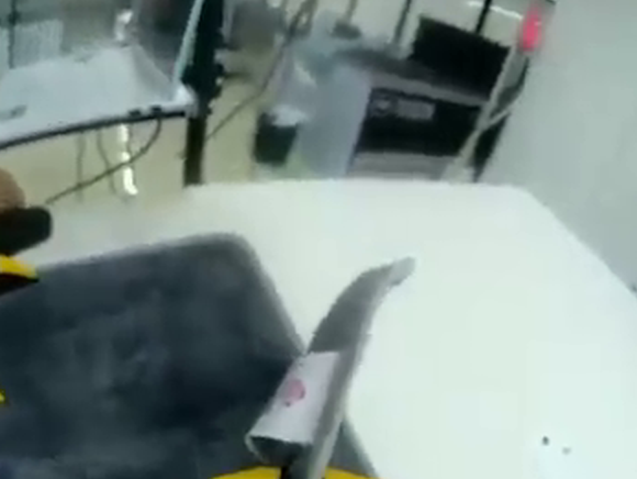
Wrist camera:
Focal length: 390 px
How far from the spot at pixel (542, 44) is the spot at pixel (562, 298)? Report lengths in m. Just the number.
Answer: 2.366
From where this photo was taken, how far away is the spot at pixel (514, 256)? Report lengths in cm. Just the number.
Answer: 59.7
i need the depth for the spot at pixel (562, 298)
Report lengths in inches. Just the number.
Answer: 21.1
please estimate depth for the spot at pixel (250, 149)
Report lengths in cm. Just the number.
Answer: 244.9
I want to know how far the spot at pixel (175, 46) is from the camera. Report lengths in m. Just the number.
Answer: 0.376
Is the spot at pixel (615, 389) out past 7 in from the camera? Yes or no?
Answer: yes
